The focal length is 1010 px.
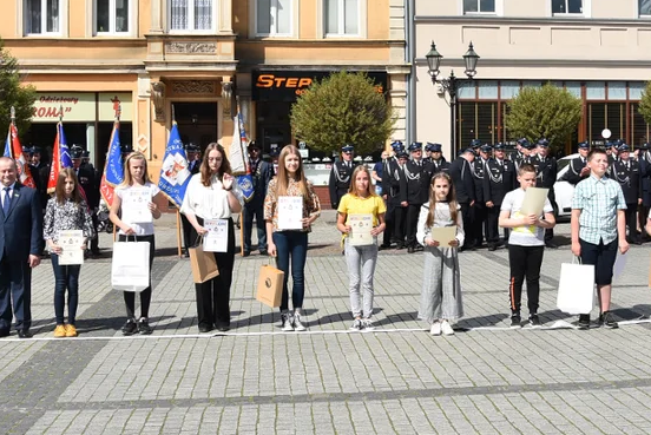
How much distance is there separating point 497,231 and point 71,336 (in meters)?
10.5

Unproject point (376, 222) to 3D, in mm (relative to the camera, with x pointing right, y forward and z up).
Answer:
(537, 10546, -47)

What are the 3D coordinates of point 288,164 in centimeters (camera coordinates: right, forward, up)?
(-39, 1078, 57)

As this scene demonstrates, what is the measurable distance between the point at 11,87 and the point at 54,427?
19.4 m

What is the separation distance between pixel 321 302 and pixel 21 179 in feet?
12.4

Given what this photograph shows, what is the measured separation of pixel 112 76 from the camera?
28.9m

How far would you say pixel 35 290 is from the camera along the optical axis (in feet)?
47.0

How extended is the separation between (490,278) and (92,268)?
6.46 meters

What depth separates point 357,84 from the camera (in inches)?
933

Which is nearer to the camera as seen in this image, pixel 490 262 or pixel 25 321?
pixel 25 321

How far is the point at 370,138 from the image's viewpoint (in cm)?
2365

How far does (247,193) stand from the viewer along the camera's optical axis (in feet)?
54.3

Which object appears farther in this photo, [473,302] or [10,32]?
[10,32]

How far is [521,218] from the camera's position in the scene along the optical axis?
1040 cm

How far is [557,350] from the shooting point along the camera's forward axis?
930cm

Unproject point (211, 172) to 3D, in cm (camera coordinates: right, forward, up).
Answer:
(-117, 1064, 47)

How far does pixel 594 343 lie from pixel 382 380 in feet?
8.28

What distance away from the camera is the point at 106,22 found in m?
29.1

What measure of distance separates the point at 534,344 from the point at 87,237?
15.5 feet

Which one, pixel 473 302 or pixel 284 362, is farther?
pixel 473 302

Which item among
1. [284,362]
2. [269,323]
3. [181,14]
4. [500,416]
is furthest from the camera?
[181,14]

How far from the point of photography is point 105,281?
14.9m

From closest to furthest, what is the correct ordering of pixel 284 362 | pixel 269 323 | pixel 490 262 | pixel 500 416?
pixel 500 416 < pixel 284 362 < pixel 269 323 < pixel 490 262
